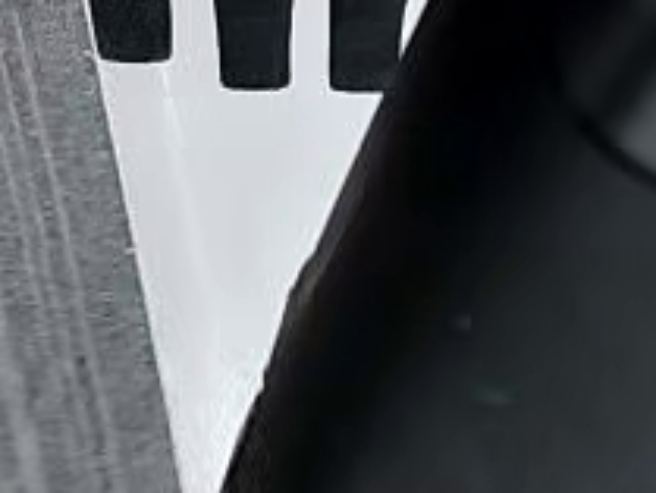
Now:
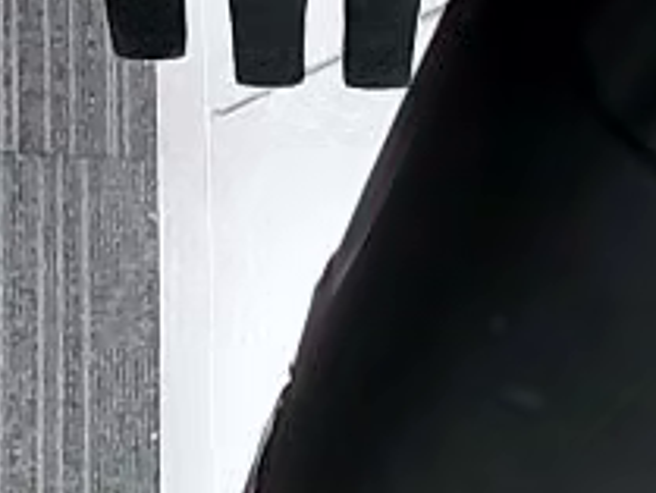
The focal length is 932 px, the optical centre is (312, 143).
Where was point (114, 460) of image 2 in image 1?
[101, 277]
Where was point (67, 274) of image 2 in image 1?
[22, 120]
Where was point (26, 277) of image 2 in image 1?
out of view
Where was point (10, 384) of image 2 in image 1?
out of view
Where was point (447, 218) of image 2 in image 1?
on the gripper
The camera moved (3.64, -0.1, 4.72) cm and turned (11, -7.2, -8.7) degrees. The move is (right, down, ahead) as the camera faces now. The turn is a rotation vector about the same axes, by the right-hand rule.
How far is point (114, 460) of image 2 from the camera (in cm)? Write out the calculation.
Match in image 1: (101, 277)
Lens distortion: small
With the camera's turn undone = (101, 277) rotated by (-11, 7.2, 8.7) degrees = (183, 435)
Parallax in x = 183 - 114 = 69 px
Pixels from centre = 183 - 312 = -129 px
Depth = (focal length * move right - pixels from centre * move ahead) / parallax = (932 * 3.64 - (-129) * 4.72) / 69 = (3392.48 - (-608.88)) / 69 = 4001.36 / 69 = 58.0 cm
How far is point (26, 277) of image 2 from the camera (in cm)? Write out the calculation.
Match in image 1: out of view, so can't triangulate
Depth: about 57.5 cm
